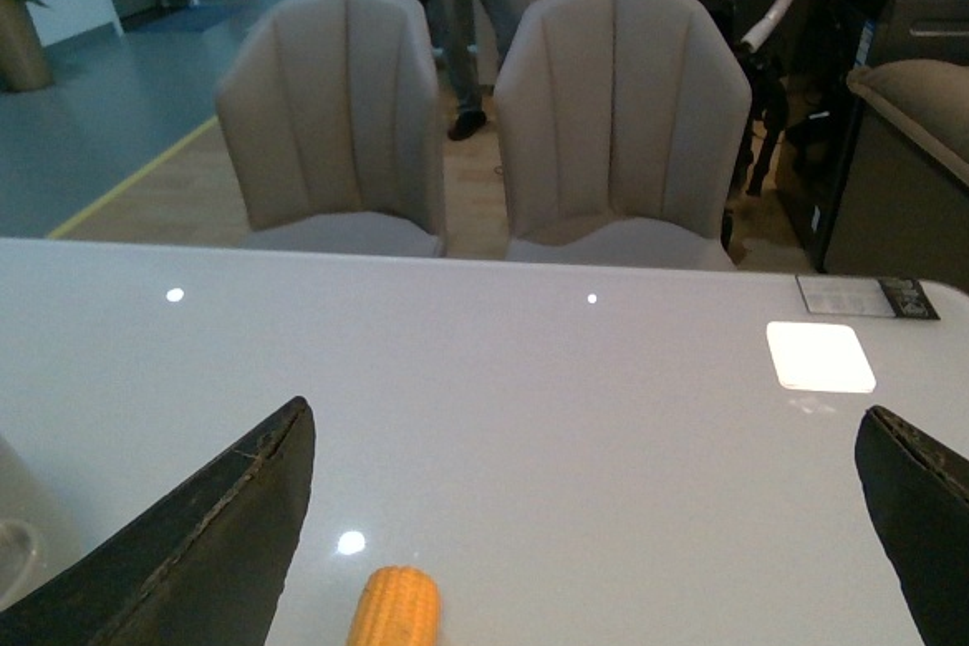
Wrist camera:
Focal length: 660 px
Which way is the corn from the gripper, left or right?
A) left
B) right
A
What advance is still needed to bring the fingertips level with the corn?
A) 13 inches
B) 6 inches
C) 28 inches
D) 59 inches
B
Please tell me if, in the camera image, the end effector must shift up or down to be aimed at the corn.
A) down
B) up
A
